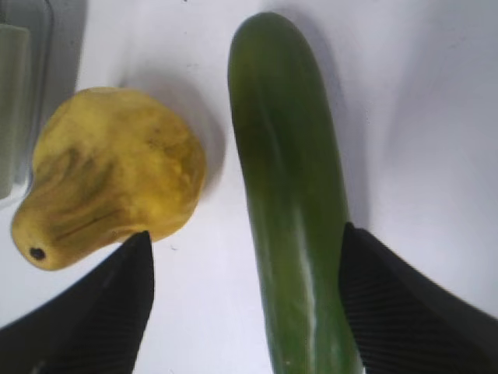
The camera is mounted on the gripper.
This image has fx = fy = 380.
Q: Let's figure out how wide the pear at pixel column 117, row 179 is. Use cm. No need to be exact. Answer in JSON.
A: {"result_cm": 7}
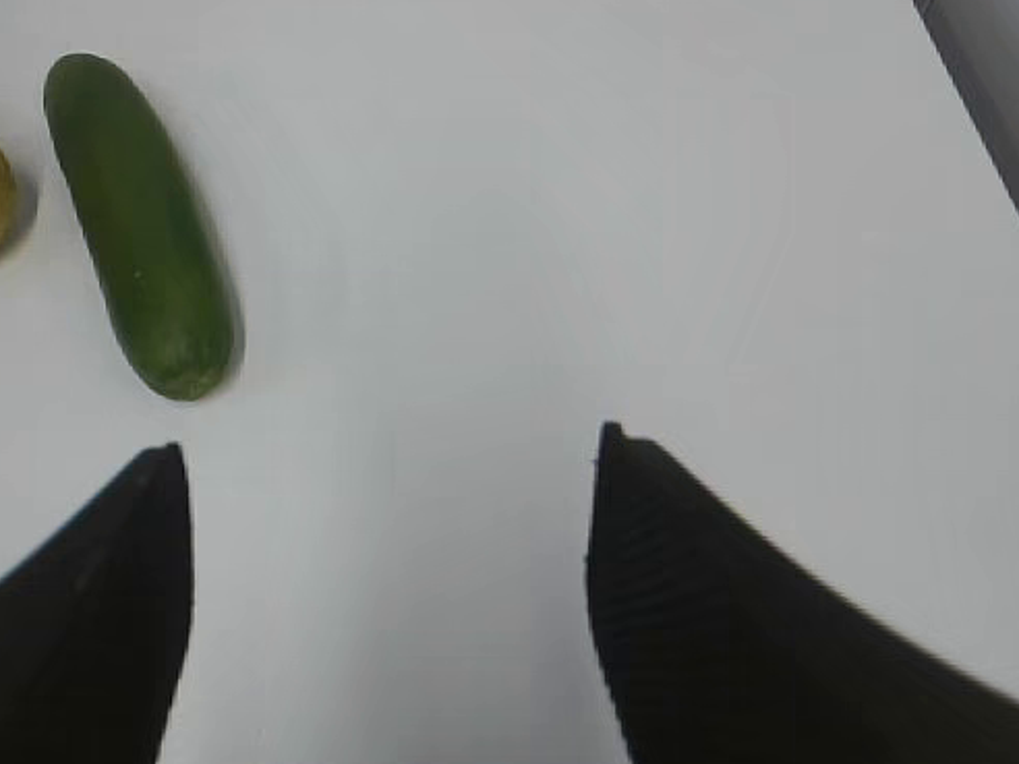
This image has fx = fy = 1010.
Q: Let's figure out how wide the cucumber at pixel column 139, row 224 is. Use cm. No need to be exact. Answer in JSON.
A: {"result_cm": 4}
